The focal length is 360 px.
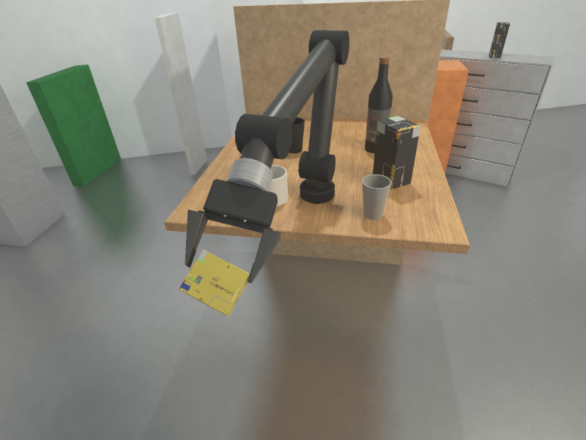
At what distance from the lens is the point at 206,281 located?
0.55 meters

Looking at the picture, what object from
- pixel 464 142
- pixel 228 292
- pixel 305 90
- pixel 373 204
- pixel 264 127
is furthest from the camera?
pixel 464 142

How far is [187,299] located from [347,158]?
1104 mm

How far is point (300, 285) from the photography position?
6.030 feet

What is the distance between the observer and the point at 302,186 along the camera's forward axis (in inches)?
39.29

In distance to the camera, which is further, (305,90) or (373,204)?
(373,204)

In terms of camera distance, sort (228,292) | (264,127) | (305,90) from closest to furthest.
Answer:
(228,292) < (264,127) < (305,90)

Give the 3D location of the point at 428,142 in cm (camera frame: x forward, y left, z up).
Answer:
(128.9, -49.1, 27.9)

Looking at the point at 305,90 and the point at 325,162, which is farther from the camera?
the point at 325,162

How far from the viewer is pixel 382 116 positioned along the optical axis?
3.801 ft

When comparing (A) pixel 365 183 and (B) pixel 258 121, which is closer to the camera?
(B) pixel 258 121

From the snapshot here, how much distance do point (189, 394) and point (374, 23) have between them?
1565 mm

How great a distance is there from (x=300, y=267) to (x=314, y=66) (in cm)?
131.5

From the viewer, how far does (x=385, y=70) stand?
1098 mm

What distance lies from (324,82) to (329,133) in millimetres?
123

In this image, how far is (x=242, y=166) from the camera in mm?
602

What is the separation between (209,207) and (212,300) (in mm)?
151

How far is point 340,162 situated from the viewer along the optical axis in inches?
46.79

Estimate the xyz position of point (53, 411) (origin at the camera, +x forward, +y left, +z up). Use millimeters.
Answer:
(1354, 910, -726)

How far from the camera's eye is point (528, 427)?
1.24m

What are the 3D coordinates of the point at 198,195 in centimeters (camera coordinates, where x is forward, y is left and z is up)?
(105.0, 27.7, 7.2)

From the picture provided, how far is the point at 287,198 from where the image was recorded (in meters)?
1.00

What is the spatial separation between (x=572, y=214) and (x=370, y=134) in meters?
1.84
